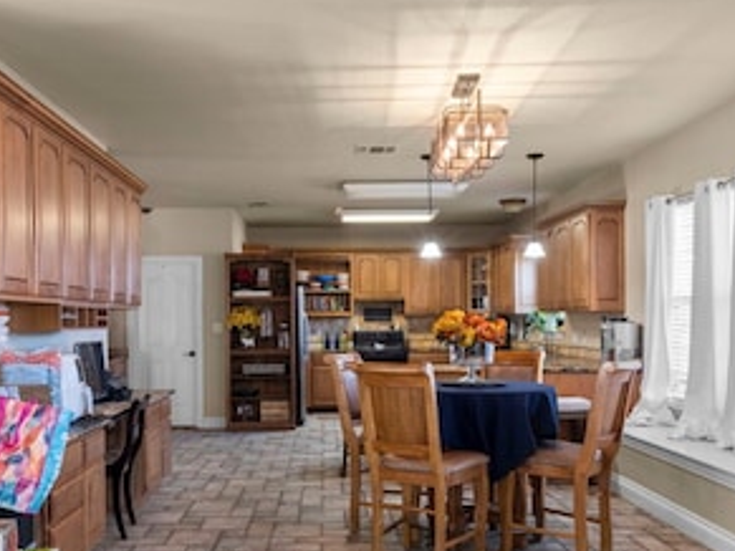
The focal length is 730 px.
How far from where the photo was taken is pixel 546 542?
417 cm

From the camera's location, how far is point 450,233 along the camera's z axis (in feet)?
33.5

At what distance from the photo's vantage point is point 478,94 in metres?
4.22

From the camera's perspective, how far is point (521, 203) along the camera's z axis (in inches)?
309

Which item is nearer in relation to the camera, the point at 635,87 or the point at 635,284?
the point at 635,87

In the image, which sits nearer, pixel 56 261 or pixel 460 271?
pixel 56 261

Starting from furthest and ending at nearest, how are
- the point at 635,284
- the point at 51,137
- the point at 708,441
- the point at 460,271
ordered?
the point at 460,271
the point at 635,284
the point at 708,441
the point at 51,137

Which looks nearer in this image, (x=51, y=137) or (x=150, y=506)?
(x=51, y=137)

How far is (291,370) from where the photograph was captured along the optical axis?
8407 mm

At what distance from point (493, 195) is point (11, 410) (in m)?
6.20

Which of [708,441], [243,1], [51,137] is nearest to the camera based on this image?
[243,1]

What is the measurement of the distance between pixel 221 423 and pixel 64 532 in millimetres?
5061

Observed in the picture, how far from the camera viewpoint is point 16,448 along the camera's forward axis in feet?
7.87

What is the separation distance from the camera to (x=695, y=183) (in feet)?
16.3

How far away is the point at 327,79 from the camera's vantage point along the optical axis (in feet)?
13.6

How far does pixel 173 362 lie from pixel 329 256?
2.59 metres

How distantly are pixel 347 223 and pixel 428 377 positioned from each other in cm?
642

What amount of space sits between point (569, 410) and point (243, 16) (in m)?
2.87

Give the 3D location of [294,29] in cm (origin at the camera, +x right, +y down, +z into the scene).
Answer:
(-35, -113, 345)

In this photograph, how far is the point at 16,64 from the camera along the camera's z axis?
12.7 ft

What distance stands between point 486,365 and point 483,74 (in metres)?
1.95

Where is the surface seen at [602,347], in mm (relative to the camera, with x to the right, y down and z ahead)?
(1968, 626, 6288)

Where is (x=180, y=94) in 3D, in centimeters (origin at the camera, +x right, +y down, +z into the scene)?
(-112, -107, 437)
